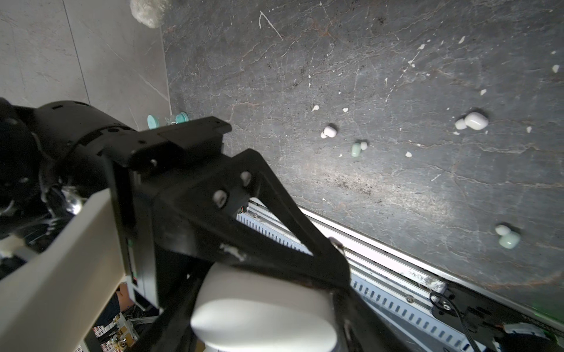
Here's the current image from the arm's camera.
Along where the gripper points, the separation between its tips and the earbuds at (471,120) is 0.175 meters.
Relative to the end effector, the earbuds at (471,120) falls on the right.
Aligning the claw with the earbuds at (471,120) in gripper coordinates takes 0.243 meters right and 0.038 meters up.
